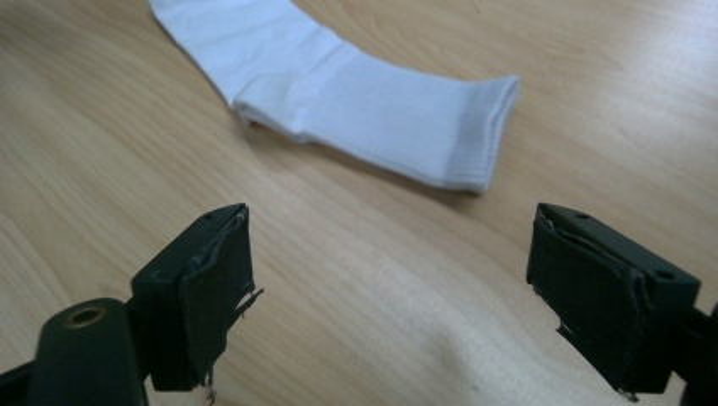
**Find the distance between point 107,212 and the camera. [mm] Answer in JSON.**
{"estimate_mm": 192}

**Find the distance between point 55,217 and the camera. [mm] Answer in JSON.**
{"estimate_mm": 191}

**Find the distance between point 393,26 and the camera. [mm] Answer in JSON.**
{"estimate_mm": 257}

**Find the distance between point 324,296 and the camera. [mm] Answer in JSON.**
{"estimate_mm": 165}

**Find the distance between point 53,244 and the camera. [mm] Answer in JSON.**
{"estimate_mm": 184}

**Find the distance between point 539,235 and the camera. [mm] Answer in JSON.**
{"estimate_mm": 92}

